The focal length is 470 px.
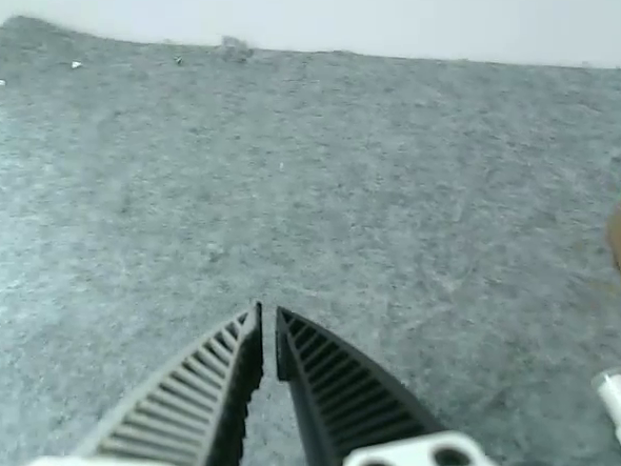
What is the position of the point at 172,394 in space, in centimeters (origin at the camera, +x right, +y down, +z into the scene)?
(-2.7, 3.1, 9.1)

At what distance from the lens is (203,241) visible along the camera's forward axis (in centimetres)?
26.7

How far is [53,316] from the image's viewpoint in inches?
9.74

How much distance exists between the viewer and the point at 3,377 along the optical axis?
23.1 cm

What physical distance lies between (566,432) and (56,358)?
0.780 ft

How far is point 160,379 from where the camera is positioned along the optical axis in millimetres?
96

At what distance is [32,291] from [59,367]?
51mm

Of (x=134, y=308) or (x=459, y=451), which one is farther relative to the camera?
(x=134, y=308)

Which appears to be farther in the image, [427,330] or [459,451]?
[427,330]

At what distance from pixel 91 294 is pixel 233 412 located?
188 mm

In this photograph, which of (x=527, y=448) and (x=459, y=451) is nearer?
(x=459, y=451)

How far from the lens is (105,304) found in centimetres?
24.9

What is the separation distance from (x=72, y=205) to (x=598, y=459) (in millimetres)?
300

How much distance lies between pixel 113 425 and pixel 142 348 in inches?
6.23

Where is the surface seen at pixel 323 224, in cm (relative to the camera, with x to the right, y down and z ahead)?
(0.7, -0.5, 26.8)

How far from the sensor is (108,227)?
0.28m

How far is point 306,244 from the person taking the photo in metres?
0.26

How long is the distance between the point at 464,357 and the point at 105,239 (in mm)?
203

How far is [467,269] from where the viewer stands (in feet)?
0.81

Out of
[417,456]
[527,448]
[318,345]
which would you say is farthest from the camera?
[527,448]

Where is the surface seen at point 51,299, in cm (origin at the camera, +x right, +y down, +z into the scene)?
(-13.7, 3.5, 25.3)

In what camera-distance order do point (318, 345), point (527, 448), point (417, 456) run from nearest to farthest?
1. point (417, 456)
2. point (318, 345)
3. point (527, 448)

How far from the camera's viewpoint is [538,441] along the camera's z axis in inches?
7.84
